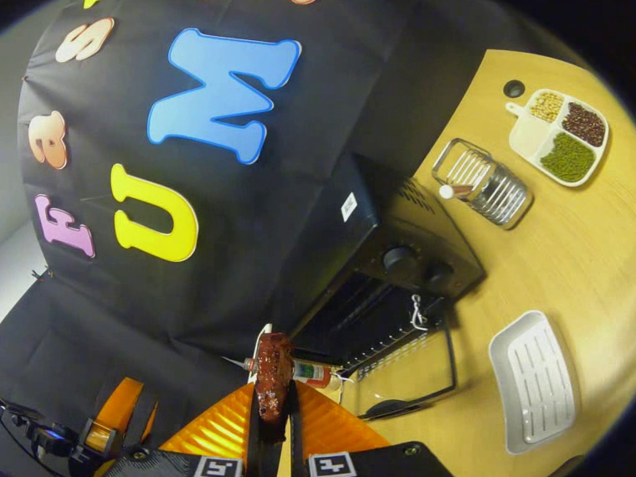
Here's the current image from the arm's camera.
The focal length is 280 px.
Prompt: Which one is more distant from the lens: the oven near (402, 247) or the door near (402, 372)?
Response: The door

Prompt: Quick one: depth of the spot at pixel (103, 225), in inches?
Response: 25.2 inches

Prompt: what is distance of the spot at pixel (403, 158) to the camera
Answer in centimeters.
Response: 52.5 centimeters

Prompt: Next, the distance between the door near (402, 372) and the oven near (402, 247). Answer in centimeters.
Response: 24.5 centimeters

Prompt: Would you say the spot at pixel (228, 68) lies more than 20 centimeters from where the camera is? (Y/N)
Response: Y

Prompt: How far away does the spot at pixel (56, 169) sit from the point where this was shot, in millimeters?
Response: 523 millimeters

